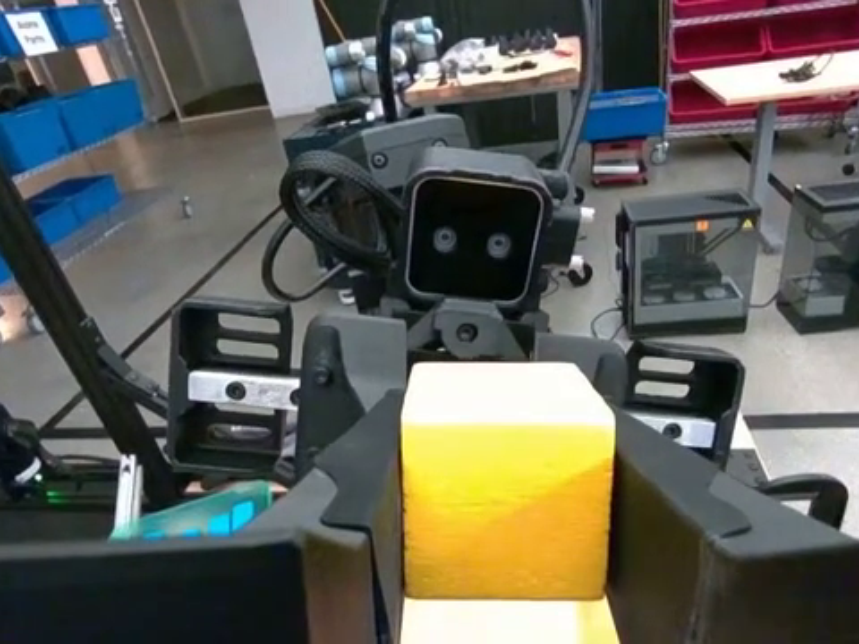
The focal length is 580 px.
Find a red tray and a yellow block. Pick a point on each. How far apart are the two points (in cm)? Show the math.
Red tray: at (723, 43), depth ≈ 355.9 cm
Yellow block: at (505, 421), depth ≈ 8.8 cm
Difference across the image ≈ 245.7 cm
Depth difference = 355.9 - 8.8 = 347.1 cm
Total distance = sqrt(difference across the image^2 + depth difference^2) = sqrt(245.7^2 + 347.1^2) = 425.3 cm
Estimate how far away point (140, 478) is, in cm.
71.3
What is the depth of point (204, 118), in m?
5.282
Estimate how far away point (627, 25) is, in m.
3.770
